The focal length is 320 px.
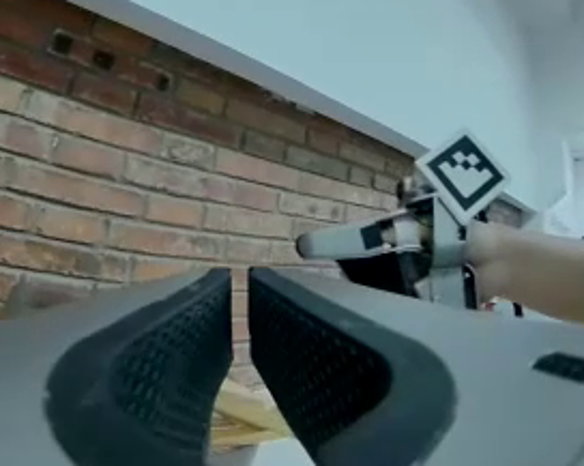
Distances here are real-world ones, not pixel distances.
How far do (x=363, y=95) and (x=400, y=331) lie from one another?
0.719 meters

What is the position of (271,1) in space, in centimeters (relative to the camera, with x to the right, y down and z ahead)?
(-2.5, -41.7, 48.8)

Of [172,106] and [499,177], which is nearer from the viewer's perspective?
[499,177]

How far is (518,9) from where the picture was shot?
2.073m

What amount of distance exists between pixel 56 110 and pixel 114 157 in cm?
12.7

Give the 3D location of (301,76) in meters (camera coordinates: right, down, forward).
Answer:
(0.026, -0.290, 0.564)

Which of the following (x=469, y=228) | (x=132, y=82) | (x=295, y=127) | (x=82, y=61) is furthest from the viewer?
(x=295, y=127)

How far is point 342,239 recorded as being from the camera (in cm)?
29.6

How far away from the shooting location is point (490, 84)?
4.660 ft

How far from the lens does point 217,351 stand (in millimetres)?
115

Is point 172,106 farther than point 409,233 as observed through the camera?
Yes

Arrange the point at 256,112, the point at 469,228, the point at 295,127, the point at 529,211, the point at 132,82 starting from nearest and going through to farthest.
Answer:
the point at 469,228 → the point at 132,82 → the point at 256,112 → the point at 295,127 → the point at 529,211

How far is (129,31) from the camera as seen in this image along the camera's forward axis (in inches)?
17.72

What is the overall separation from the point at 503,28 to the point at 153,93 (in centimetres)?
230.4

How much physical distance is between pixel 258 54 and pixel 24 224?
0.484m

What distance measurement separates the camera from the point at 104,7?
349 millimetres

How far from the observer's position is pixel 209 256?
2.162ft

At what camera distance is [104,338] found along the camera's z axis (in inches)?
2.78

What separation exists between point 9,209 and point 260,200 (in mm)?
488

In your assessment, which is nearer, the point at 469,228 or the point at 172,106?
the point at 469,228

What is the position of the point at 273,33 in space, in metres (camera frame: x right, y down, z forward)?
(-0.024, -0.352, 0.504)

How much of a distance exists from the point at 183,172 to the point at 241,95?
214 millimetres

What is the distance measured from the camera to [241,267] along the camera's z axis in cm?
71.7
